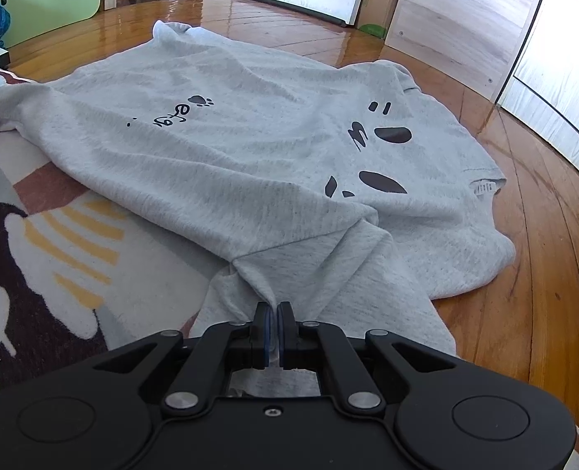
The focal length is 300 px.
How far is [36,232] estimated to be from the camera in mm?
167

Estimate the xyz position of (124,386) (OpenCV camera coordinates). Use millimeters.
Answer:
(-36, 33, 55)

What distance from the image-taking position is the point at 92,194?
19.6 centimetres

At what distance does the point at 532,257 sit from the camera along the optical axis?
27.7cm

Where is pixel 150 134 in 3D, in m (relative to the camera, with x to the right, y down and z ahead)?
(-0.117, -0.087, 0.235)

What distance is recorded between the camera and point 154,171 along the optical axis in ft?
0.64

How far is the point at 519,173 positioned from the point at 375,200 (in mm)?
414

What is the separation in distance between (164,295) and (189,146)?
123 millimetres

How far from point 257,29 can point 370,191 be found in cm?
61.3

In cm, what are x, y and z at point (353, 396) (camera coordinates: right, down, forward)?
(1.4, 3.3, 5.7)

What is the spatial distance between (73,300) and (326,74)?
17.41 inches

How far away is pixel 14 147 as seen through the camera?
215mm

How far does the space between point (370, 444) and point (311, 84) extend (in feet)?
1.46

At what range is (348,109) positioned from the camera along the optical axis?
36.6 centimetres

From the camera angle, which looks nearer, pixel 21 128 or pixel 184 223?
pixel 184 223

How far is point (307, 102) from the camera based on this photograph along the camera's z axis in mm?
362

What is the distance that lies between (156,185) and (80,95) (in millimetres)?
248

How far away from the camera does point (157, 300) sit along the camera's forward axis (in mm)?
164

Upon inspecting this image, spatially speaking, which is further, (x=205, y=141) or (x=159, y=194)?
(x=205, y=141)

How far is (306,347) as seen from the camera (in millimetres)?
93

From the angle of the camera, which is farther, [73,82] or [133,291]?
[73,82]

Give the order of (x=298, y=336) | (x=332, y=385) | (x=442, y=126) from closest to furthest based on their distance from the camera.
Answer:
(x=332, y=385) → (x=298, y=336) → (x=442, y=126)

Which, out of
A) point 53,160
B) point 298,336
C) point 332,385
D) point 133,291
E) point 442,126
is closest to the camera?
point 332,385
